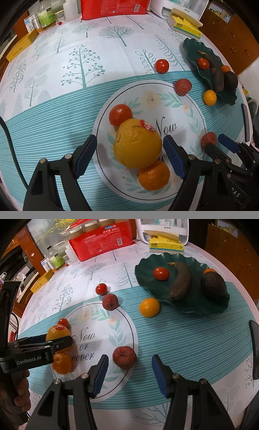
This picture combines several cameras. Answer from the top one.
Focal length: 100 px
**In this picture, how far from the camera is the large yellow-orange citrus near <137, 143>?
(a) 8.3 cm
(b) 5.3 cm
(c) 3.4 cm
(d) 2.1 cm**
(a)

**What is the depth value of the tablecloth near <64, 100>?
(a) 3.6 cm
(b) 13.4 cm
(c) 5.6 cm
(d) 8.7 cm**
(b)

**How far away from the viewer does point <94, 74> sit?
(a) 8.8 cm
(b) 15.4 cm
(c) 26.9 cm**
(b)

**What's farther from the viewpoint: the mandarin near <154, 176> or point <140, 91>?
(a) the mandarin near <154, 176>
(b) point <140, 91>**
(b)

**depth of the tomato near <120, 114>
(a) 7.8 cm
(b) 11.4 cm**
(b)

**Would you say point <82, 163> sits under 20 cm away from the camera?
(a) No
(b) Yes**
(b)

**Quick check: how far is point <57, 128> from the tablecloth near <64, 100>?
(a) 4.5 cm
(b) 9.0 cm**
(a)

